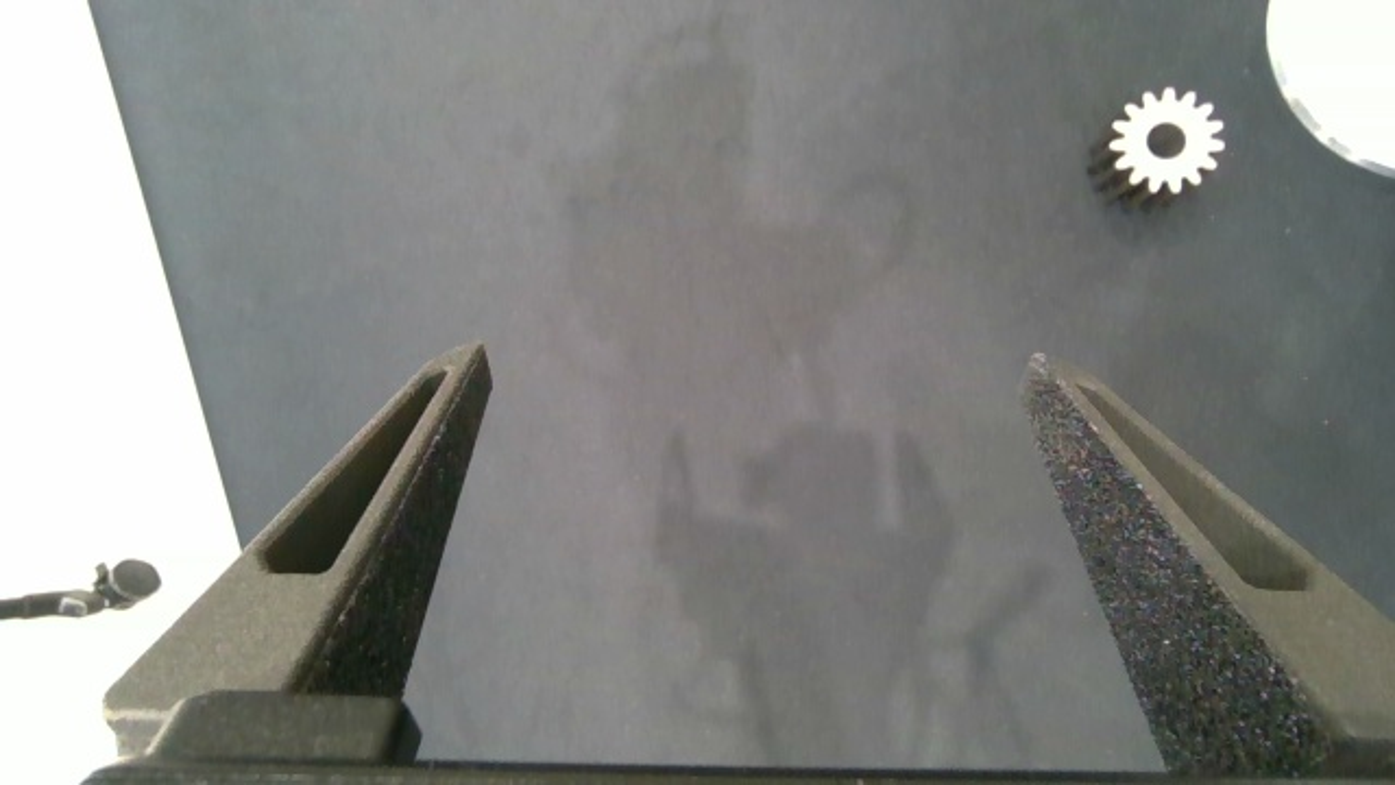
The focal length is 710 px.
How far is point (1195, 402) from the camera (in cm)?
29.9
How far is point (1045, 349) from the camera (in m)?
0.31
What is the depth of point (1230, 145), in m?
0.30
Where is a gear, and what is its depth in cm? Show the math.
Pixel: (1160, 149)
Endpoints: (1116, 119), (1199, 180)
Size in the image = sqrt((1199 - 1116)^2 + (180 - 119)^2) = 103 px
Real size ≈ 4.0 cm
Distance from the camera = focal length * real size / size in the image = 710 * 4.0 / 103 = 27.6 cm
